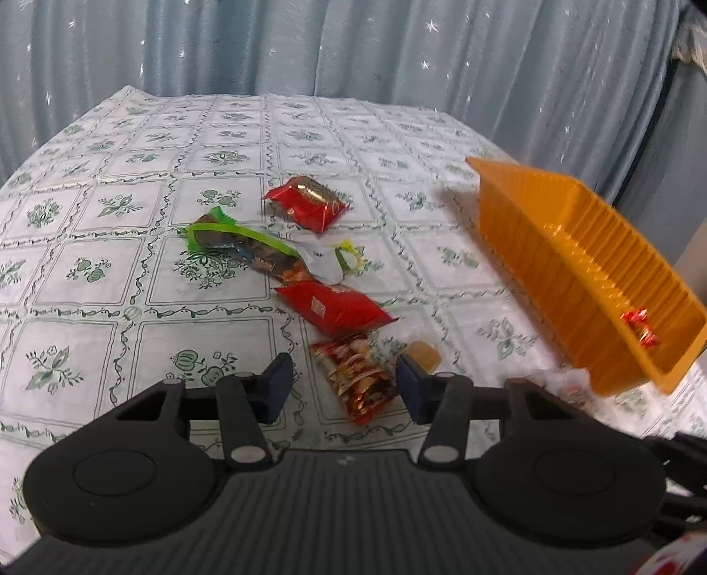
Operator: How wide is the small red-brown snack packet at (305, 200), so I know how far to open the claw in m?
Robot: About 0.050 m across.
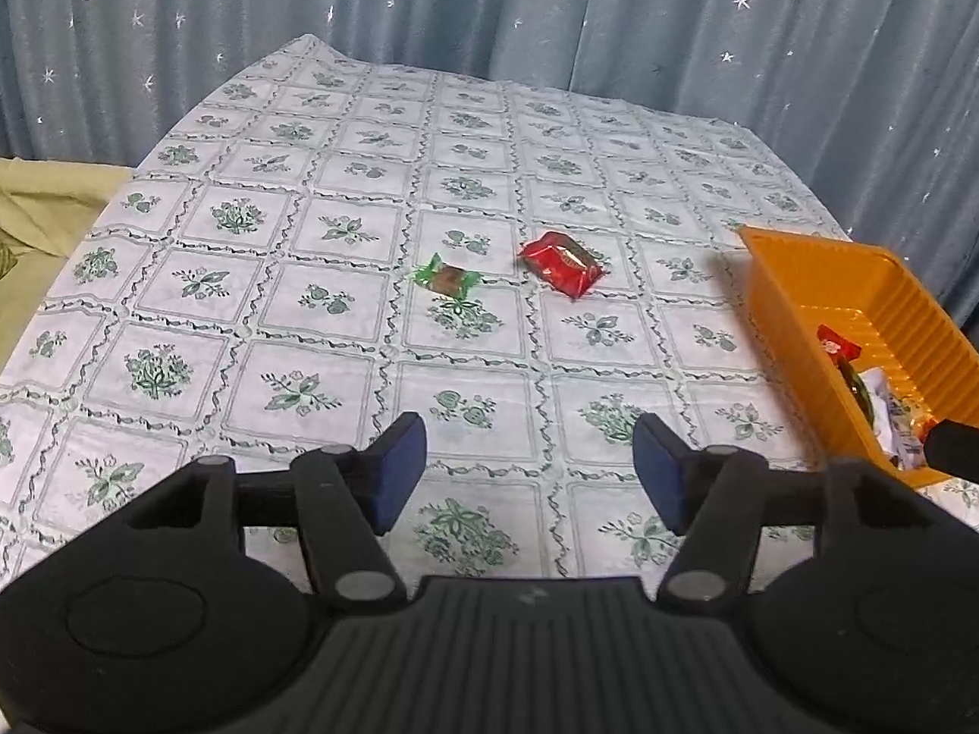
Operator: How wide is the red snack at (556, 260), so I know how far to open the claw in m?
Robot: About 0.039 m across.
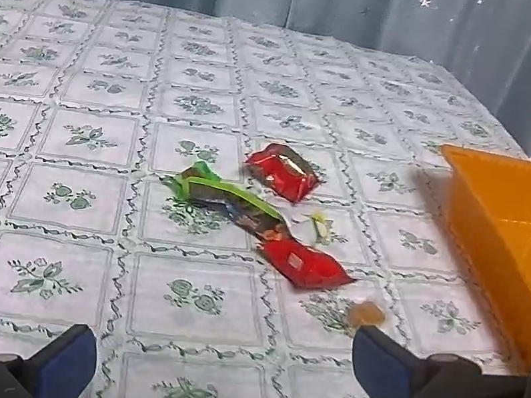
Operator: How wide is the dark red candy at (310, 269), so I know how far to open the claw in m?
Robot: About 0.028 m across.
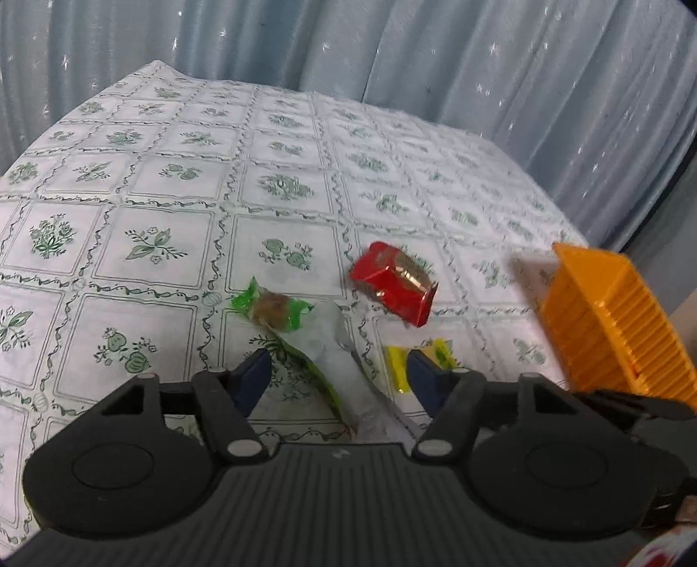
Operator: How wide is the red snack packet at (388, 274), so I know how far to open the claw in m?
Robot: About 0.038 m across.
